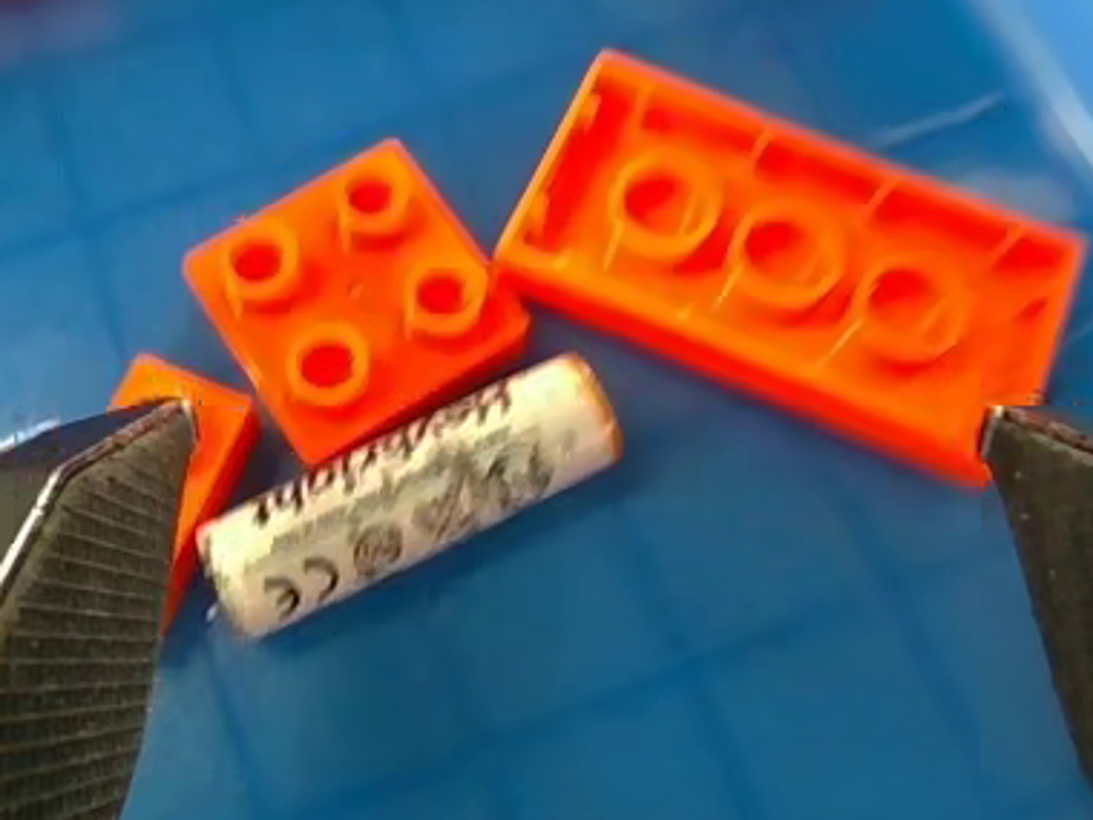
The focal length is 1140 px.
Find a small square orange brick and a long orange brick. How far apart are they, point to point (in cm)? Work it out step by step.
Small square orange brick: at (355, 303), depth ≈ 13.7 cm
Long orange brick: at (798, 297), depth ≈ 13.3 cm
Offset across the image ≈ 5.2 cm
Depth offset = 13.7 - 13.3 = 0.4 cm
Distance = √(offset across the image² + depth offset²) = √(5.2² + 0.4²) = 5.2 cm
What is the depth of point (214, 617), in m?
0.128
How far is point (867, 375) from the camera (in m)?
0.131
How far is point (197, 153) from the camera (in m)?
0.148
